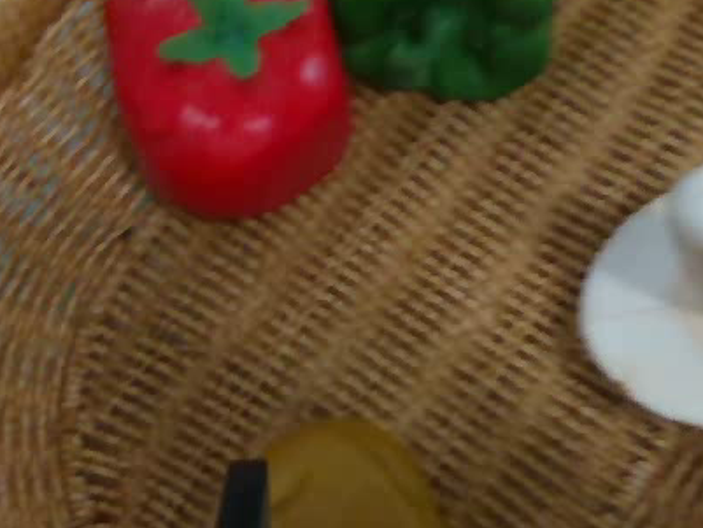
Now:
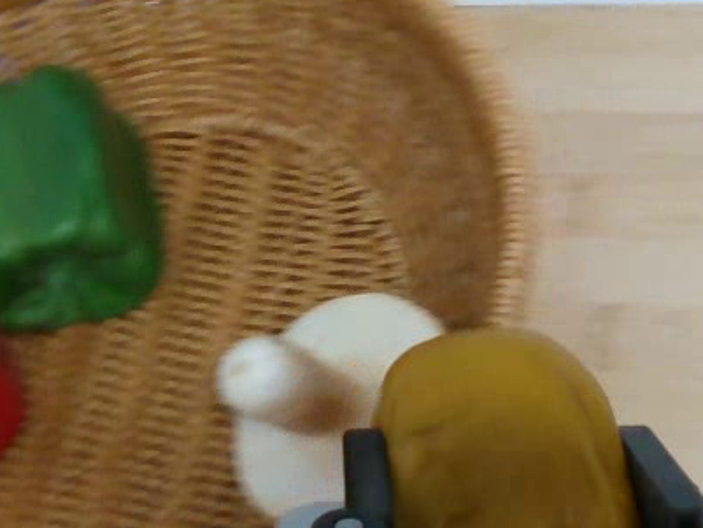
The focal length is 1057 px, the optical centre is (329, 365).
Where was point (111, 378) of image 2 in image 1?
[436, 164]
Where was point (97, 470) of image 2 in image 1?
[392, 255]
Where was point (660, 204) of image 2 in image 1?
out of view
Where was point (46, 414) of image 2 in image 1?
[352, 175]
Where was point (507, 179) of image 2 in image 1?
out of view
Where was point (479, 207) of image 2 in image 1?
out of view
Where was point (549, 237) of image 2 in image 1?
out of view
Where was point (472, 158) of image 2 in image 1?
out of view
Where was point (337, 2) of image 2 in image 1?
out of view
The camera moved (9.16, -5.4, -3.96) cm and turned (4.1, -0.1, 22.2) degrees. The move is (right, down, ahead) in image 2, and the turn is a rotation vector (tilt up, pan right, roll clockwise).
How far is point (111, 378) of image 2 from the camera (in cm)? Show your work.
Match in image 1: (436, 164)
Lens distortion: small
Without the rotation = (436, 164) rotated by (-4.1, 0.1, -22.2) degrees = (368, 214)
Shift in x = 368 − 111 = 257 px
Pixels from centre = 368 − 329 = 39 px
Depth = (focal length × move right − pixels from centre × move ahead) / shift = (1057 × 9.16 − 39 × (-3.96)) / 257 = (9682.12 − (-154.44)) / 257 = 9836.56 / 257 = 38.3 cm
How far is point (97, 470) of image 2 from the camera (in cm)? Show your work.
Match in image 1: (392, 255)
Lens distortion: small
Without the rotation = (392, 255) rotated by (-4.1, 0.1, -22.2) degrees = (362, 313)
Shift in x = 362 − 97 = 265 px
Pixels from centre = 362 − 329 = 33 px
Depth = (focal length × move right − pixels from centre × move ahead) / shift = (1057 × 9.16 − 33 × (-3.96)) / 265 = (9682.12 − (-130.68)) / 265 = 9812.8 / 265 = 37.0 cm
